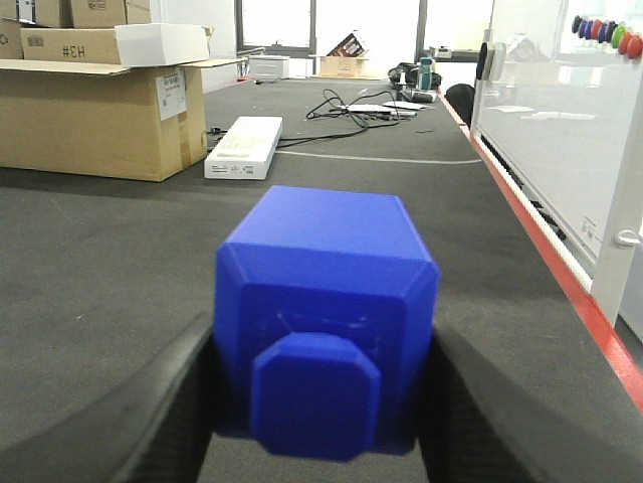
camera to pixel (188, 315) distance pls
(1) 378 millimeters (2) 607 millimeters
2
For this image, determine the depth of the bright blue bevelled plastic block at pixel (328, 292).
(1) 30 millimeters (2) 93 millimeters (3) 53 millimeters (4) 17 millimeters
2
Please determine how far apart pixel (249, 153) and the bright blue bevelled plastic block at pixel (328, 292) are.
(1) 1865 millimeters (2) 1121 millimeters (3) 3103 millimeters (4) 5165 millimeters
2
Please report the distance between the lens and pixel (195, 119).
(1) 744 millimeters (2) 1226 millimeters
2
From where this photo was taken, how far away is pixel (26, 19)?
(1) 1066 millimeters (2) 2013 millimeters
1
